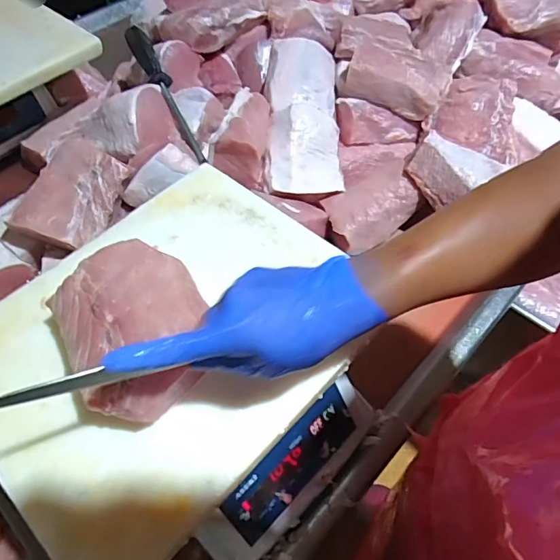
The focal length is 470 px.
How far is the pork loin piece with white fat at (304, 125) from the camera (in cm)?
77.0
